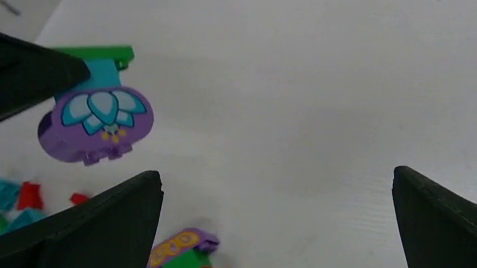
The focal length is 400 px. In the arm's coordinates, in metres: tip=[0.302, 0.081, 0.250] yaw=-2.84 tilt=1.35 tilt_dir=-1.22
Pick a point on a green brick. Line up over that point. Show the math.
Green brick: at (192, 259)
Where the gripper would land: (345, 263)
Offset right in the image: about -0.129 m
Offset up in the image: about 0.004 m
Image right, in the arm's axes = (cos(yaw), sin(yaw)) = (cos(-2.84), sin(-2.84)) = (-0.955, -0.297)
Image up, in the arm's axes = (-sin(yaw), cos(yaw)) = (0.297, -0.955)
Move = offset right * image right + offset up * image up = -0.129 * (-0.955, -0.297) + 0.004 * (0.297, -0.955) = (0.124, 0.034) m
Target = tip + move = (0.302, 0.081) + (0.124, 0.034) = (0.426, 0.115) m
Distance to move = sqrt(0.124^2 + 0.034^2) = 0.129 m
Already lined up (within 0.02 m)? 0.129 >= 0.02, so no
